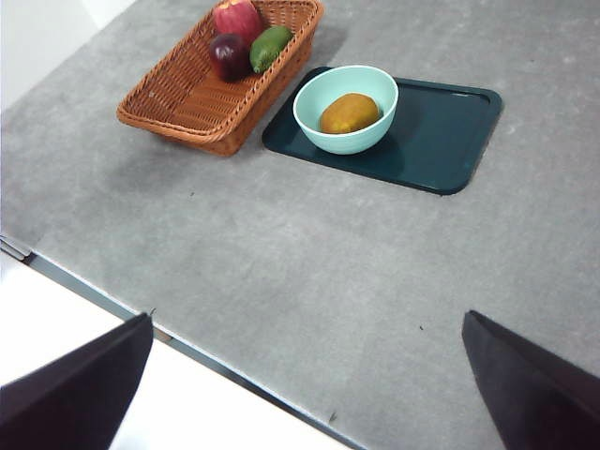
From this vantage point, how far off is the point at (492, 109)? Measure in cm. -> 49.2 centimetres, roughly.
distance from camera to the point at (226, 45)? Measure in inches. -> It's about 23.1 inches away.
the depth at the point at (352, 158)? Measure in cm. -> Somewhere near 50.2 centimetres.
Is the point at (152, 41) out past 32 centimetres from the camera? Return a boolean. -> true
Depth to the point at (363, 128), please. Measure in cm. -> That's 48.1 centimetres.
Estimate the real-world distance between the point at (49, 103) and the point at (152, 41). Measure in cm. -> That's roughly 21.0 centimetres.
